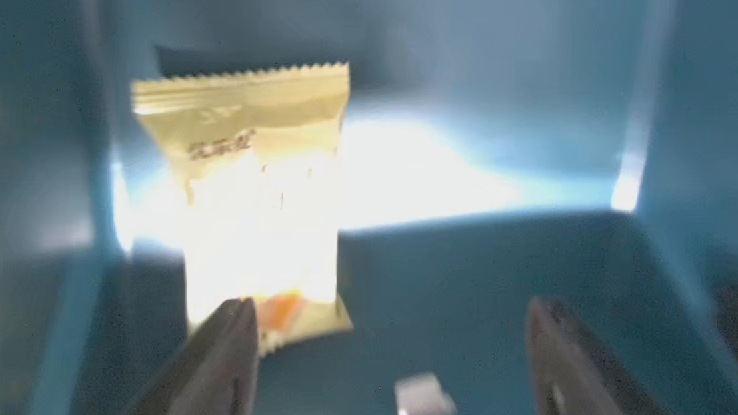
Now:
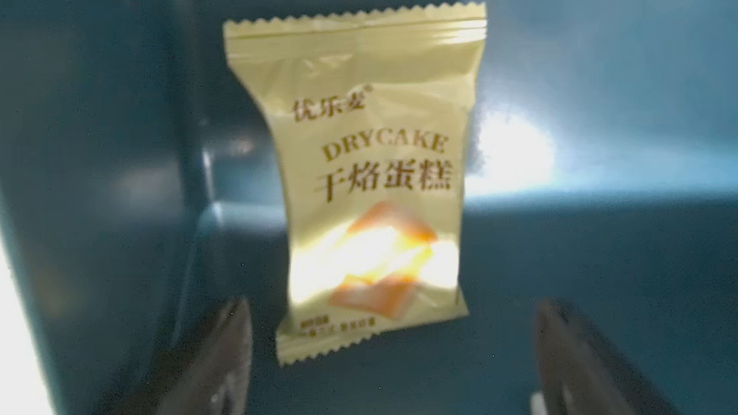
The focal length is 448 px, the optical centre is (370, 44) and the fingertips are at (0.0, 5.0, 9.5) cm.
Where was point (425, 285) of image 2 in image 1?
[308, 300]
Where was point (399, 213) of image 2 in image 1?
[283, 237]
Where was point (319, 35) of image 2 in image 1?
[214, 91]
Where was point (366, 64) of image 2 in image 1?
[252, 113]
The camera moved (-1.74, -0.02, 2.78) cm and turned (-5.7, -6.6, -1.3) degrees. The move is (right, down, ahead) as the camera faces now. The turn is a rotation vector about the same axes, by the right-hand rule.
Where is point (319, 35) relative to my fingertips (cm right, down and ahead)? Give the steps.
Same point in image 1: (214, 91)
Lens distortion: small
Without the rotation = (214, 91) rotated by (5.7, 6.6, 1.3) degrees = (270, 43)
Disparity in x = 270 - 319 = -49 px
Pixels from centre = 270 - 370 = -100 px
Depth = (focal length * move right - pixels from centre * move ahead) / disparity = (448 * (-1.74) - (-100) * 2.78) / (-49) = (-779.52 - (-278)) / (-49) = -501.52 / (-49) = 10.2 cm
Right of the camera = (x - centre x) * depth / focal length = (319 - 370) * 10.2 / 448 = -1.2 cm
Down from the camera = (y - centre y) * depth / focal length = (35 - 44) * 10.2 / 448 = -0.2 cm
Offset = (right, down, depth) - fingertips = (-1.2, -0.2, 10.2) - (0.0, 5.0, 9.5) = (-1.2, -5.2, 0.7) cm
Would the fingertips close on that exact spot? no
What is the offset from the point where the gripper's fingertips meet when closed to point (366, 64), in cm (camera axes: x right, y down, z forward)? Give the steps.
Same point in image 1: (252, 113)
Lens distortion: small
Without the rotation = (252, 113) rotated by (5.7, 6.6, 1.3) degrees = (306, 65)
Disparity in x = 306 - 366 = -60 px
Pixels from centre = 306 - 370 = -64 px
Depth = (focal length * move right - pixels from centre * move ahead) / disparity = (448 * (-1.74) - (-64) * 2.78) / (-60) = (-779.52 - (-177.92)) / (-60) = -601.6 / (-60) = 10.0 cm
Right of the camera = (x - centre x) * depth / focal length = (366 - 370) * 10.0 / 448 = -0.1 cm
Down from the camera = (y - centre y) * depth / focal length = (64 - 44) * 10.0 / 448 = 0.4 cm
Offset = (right, down, depth) - fingertips = (-0.1, 0.4, 10.0) - (0.0, 5.0, 9.5) = (-0.1, -4.6, 0.5) cm
Would the fingertips close on that exact spot? no
